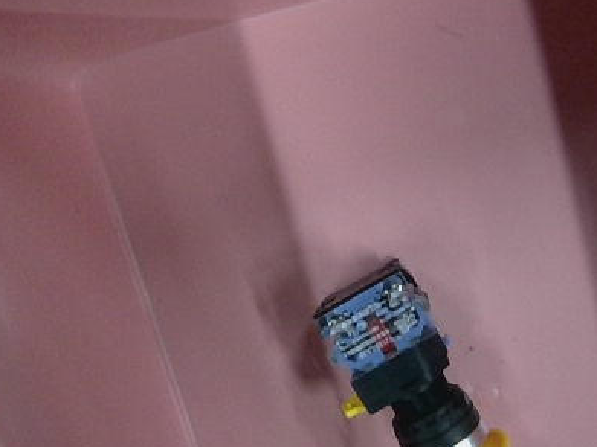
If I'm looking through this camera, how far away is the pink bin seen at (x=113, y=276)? 0.245 m
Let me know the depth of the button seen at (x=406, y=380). 0.224 m
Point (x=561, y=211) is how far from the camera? 0.243 m
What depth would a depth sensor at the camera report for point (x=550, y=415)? 0.253 m
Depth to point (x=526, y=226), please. 0.245 m
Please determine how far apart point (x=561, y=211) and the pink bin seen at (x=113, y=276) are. 0.156 m
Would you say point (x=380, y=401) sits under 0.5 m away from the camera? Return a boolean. true
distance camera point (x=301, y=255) 0.253 m
